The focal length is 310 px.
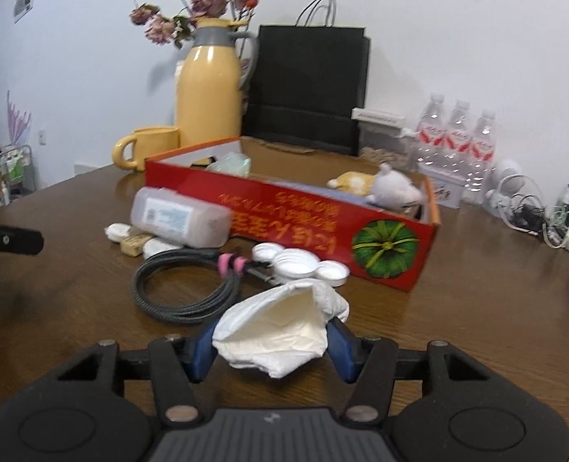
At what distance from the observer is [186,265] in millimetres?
268

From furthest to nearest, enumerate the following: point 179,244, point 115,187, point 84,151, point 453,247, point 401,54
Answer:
point 84,151
point 401,54
point 115,187
point 453,247
point 179,244

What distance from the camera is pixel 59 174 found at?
1.268m

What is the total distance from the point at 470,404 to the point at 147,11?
916 millimetres

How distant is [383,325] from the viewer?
8.77 inches

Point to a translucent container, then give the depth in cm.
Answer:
(180, 216), 25.8 cm

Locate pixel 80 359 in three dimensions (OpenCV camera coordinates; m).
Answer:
(-0.059, 0.037, 0.069)

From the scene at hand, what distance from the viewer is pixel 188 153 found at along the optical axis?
0.409 m

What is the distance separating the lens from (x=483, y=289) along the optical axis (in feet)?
0.947

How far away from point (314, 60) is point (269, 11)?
25.3cm

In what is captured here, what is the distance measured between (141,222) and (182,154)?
0.158 metres

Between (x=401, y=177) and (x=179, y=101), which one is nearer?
(x=401, y=177)

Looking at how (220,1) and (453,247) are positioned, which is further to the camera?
(220,1)

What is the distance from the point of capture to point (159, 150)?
534 millimetres

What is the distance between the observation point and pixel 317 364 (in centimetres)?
18.4

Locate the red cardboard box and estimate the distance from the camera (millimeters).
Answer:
(293, 210), 282 millimeters

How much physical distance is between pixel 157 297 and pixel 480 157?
66.3 cm

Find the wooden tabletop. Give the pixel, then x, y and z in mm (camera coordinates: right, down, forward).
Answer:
(458,325), at (154, 80, 229)

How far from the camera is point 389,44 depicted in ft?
1.938

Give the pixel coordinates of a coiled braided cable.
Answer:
(186, 284)

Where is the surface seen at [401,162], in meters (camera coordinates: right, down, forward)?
(0.233, -0.138, 0.570)
